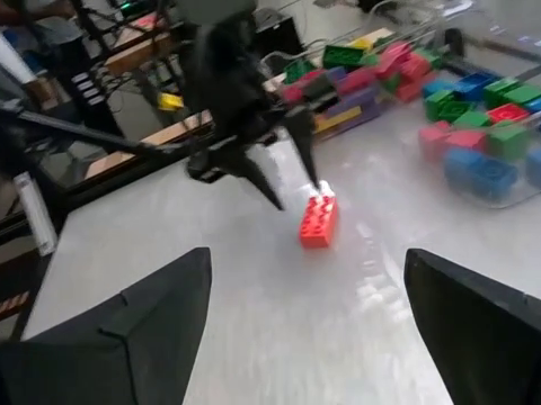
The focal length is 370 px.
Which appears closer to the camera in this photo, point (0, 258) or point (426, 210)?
point (426, 210)

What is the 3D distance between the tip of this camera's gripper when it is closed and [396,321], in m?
0.249

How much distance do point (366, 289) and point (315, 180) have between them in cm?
12.1

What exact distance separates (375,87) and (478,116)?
173mm

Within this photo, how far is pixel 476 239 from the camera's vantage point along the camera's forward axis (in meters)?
0.350

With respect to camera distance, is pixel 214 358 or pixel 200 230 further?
pixel 200 230

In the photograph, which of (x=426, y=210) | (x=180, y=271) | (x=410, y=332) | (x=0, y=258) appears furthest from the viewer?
(x=0, y=258)

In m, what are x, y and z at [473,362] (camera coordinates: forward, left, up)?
(0.076, -0.043, -0.034)

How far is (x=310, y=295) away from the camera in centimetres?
37.4

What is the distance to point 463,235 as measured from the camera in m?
0.358

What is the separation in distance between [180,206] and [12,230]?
1.903 feet

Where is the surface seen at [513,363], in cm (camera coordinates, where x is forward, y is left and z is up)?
(6.5, -4.4, -2.9)

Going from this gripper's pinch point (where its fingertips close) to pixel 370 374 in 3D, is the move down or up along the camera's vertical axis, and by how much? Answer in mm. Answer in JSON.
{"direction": "down", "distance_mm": 123}

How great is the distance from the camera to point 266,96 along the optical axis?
363mm

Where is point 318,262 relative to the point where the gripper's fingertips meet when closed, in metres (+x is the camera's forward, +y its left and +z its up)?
(0.292, -0.042, -0.048)

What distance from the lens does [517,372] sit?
0.210 feet

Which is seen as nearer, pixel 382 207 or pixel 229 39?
pixel 229 39

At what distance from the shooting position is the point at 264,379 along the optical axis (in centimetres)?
32.4

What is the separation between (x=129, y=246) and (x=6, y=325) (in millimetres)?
262

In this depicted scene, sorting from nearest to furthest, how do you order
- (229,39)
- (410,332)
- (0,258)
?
(410,332)
(229,39)
(0,258)

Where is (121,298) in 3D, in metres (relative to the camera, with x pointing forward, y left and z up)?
(0.071, 0.029, -0.019)

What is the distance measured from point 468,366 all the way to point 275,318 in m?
0.303

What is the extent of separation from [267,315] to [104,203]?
0.473 metres

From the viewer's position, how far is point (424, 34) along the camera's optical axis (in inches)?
24.15

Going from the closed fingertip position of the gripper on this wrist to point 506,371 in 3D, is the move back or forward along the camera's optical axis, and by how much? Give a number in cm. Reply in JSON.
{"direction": "back", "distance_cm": 4.2}

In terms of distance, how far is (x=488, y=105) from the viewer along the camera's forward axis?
46.9 centimetres

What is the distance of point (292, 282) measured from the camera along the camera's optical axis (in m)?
0.393
